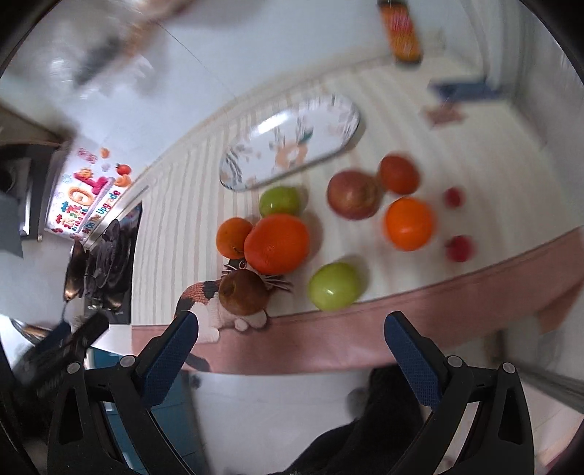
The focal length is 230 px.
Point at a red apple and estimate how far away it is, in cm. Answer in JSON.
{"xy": [352, 194], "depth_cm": 25.4}
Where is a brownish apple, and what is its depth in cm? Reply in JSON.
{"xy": [244, 292], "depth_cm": 27.9}
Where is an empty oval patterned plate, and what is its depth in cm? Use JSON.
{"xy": [292, 143], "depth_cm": 38.0}
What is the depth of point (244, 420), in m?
1.026
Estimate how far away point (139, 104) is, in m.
0.380
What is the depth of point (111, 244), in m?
0.630
